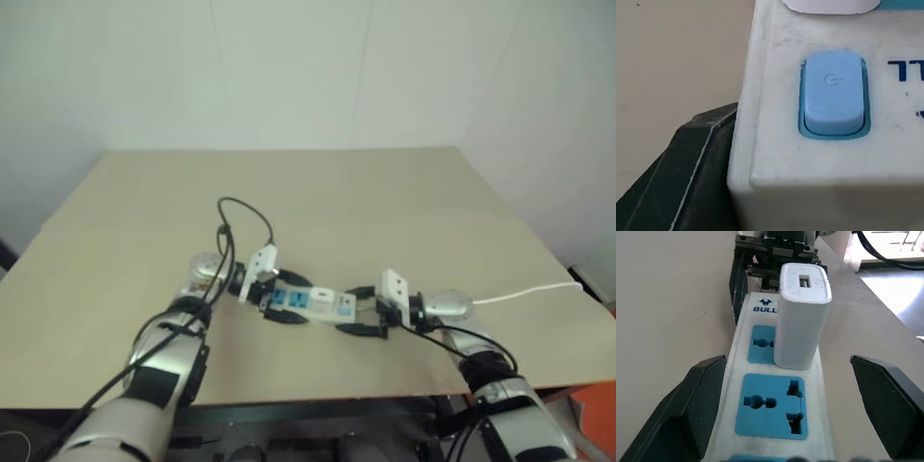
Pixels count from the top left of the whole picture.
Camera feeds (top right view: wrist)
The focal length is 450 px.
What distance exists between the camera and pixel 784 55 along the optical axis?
0.088 metres

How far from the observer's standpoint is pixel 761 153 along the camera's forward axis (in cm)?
7.5

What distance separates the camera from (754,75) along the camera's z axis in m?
0.086

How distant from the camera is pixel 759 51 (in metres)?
0.089

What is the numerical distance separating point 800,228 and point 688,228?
2.3cm

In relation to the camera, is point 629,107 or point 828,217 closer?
point 828,217

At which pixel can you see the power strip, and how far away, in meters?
(883, 135), 0.075 meters

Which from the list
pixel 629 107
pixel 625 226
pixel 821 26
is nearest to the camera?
pixel 625 226

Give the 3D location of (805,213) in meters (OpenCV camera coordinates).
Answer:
(0.006, 0.016, 0.076)

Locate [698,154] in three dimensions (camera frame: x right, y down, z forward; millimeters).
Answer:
(-11, 6, 74)

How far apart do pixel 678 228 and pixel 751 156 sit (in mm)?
18

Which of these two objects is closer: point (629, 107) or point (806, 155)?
point (806, 155)

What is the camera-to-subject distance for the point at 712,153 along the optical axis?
2.96 inches

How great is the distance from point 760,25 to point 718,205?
39 mm

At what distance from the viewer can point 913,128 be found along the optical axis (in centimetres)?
7.5

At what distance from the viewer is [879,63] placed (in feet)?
0.277

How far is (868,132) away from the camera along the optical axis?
0.248 ft
